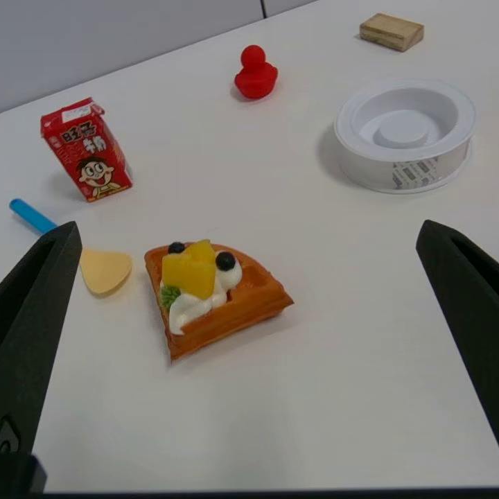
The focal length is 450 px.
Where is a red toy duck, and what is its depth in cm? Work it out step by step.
Location: (256, 78)
Opposite edges: (250, 98), (263, 50)
Apparent size = sqrt((263 - 250)**2 + (98 - 50)**2) = 50 px
Physical size ~ 4.9 cm
Distance from the camera = focal length * physical size / apparent size = 450 * 4.9 / 50 = 44.1 cm
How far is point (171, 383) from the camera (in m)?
0.293
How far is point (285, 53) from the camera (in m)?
0.521
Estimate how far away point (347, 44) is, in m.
0.497
